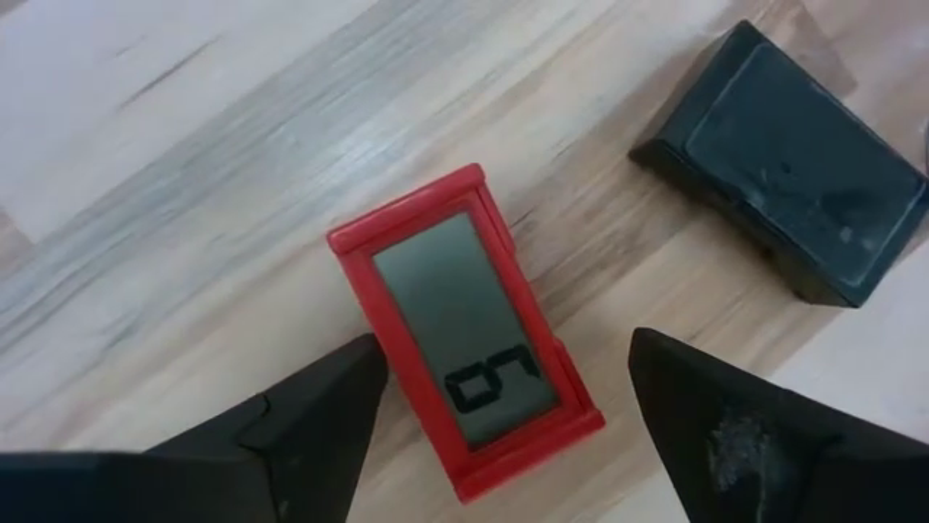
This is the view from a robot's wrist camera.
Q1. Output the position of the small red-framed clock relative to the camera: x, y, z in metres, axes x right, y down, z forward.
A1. (0.001, 0.023, 0.096)

